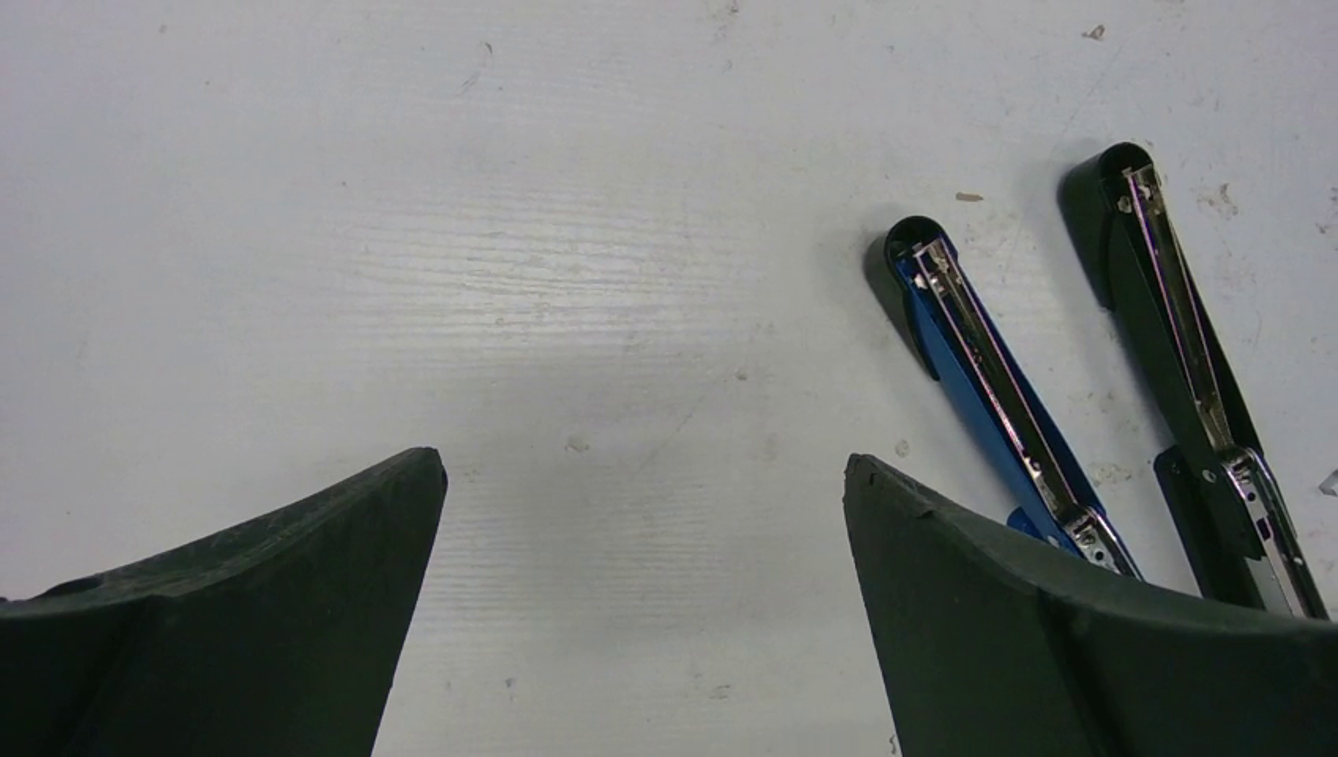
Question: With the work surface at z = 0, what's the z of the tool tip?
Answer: 12.2cm

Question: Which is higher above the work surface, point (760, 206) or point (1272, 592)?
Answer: point (1272, 592)

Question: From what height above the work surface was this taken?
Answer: 26.9cm

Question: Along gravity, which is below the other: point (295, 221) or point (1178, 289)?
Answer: point (295, 221)

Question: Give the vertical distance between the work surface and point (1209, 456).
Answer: 2.4cm

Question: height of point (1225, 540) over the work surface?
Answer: 1.7cm

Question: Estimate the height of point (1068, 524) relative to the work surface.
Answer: 2.7cm

